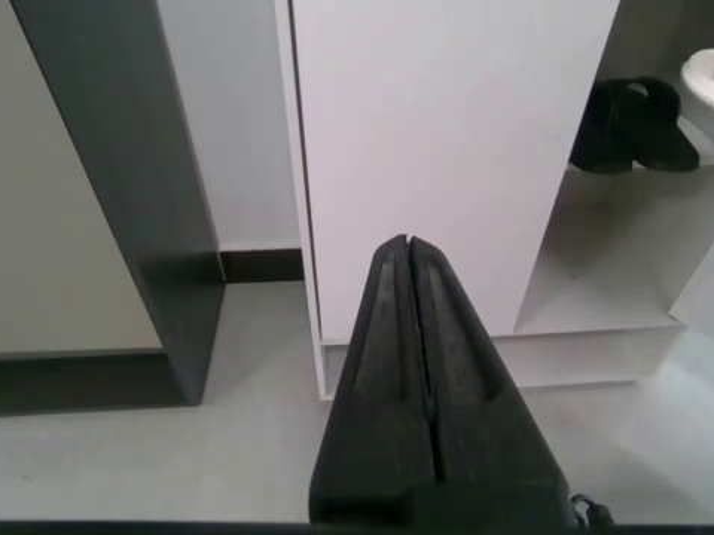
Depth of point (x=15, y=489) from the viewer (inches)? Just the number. 25.9
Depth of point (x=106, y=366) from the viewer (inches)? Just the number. 25.6
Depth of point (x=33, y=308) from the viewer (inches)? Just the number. 22.3
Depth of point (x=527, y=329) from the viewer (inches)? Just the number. 26.0
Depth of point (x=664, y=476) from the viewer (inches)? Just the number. 26.0
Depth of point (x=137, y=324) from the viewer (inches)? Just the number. 23.3
